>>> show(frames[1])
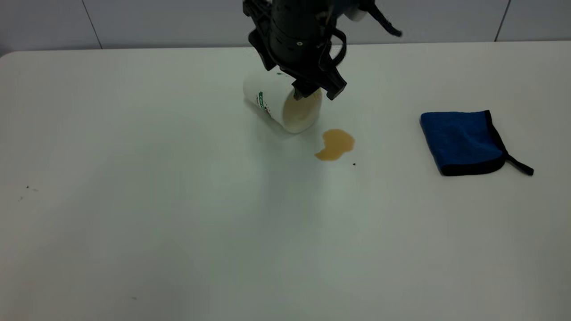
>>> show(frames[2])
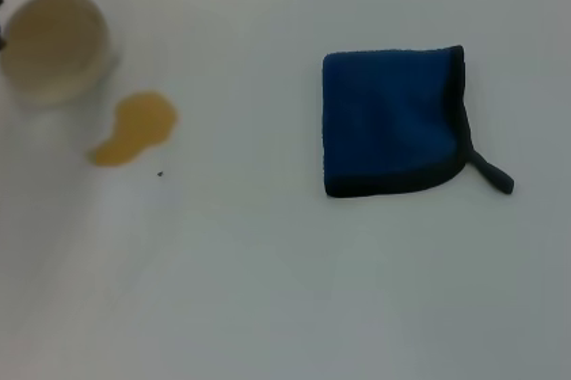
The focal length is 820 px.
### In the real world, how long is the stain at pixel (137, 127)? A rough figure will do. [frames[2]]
68 millimetres

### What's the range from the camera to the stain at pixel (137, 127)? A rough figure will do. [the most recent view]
620 millimetres

